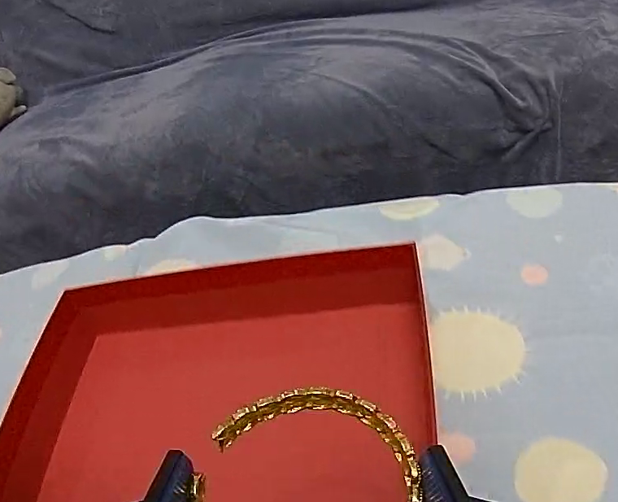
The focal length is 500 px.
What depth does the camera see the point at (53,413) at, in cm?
approx. 29 centimetres
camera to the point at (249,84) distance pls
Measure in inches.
approx. 33 inches
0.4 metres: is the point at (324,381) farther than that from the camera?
no
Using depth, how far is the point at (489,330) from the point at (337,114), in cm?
approx. 56 centimetres
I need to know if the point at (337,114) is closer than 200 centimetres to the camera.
yes
